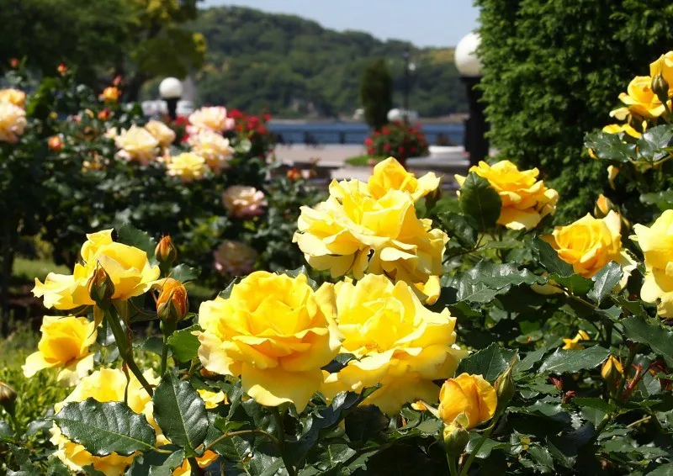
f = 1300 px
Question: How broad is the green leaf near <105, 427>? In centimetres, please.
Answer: 4.1

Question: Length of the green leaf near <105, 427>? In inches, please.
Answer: 3.0

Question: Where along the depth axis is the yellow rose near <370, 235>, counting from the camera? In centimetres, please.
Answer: 98.9

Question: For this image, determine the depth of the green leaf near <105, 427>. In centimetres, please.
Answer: 97.4

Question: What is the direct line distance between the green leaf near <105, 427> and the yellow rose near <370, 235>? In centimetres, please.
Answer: 24.6

